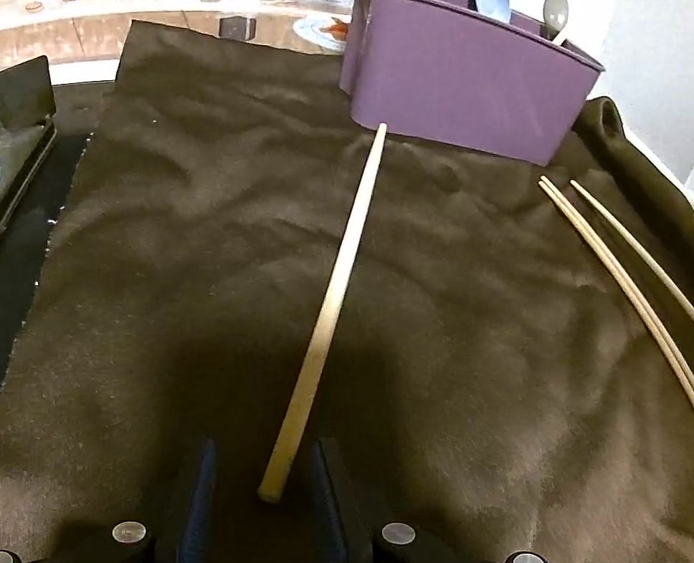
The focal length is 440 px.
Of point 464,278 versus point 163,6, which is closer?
point 464,278

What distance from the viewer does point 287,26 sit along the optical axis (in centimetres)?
36.0

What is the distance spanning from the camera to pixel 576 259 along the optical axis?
0.828ft

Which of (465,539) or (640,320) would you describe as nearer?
(465,539)

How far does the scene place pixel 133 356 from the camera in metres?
0.131

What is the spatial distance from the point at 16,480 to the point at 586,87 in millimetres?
399

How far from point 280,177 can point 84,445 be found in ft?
0.524

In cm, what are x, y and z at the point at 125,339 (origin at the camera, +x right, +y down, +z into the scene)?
(-7.4, 1.9, 13.4)

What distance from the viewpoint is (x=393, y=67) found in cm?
26.4

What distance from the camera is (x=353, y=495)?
88 mm

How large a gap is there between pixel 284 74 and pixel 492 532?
1.103 feet

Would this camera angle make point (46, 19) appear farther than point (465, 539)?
Yes

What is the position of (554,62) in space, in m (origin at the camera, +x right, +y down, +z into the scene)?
(0.155, -0.157, 0.264)

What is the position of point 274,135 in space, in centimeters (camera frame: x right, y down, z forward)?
(-3.9, -8.5, 24.3)

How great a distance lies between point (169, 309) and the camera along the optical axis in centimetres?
14.9

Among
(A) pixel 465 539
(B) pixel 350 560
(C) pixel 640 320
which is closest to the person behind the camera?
(B) pixel 350 560

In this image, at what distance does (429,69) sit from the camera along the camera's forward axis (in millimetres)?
266

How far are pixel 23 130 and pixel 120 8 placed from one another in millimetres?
192

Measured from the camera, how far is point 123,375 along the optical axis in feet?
0.409

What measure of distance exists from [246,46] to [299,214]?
0.768 feet

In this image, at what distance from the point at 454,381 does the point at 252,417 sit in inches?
3.09

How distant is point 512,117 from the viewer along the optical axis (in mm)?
301

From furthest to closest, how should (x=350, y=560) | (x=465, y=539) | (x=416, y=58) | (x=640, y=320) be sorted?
(x=416, y=58) → (x=640, y=320) → (x=465, y=539) → (x=350, y=560)
